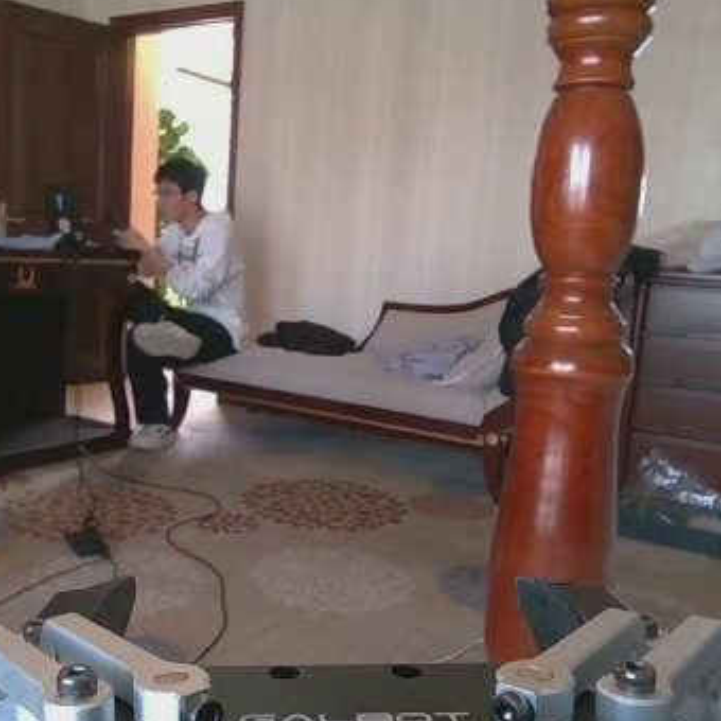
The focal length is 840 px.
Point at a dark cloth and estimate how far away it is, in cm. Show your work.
Location: (295, 336)
Edges: (274, 330), (357, 347)
Span in pixels = √((357 − 274)² + (347 − 330)²) = 85 px
Actual span ≈ 41.7 cm
Distance = focal length × actual span ÷ span in pixels = 840 × 41.7 ÷ 85 = 412.1 cm
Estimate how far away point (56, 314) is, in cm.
323.9
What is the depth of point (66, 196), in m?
3.237
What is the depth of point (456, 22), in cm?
371.7
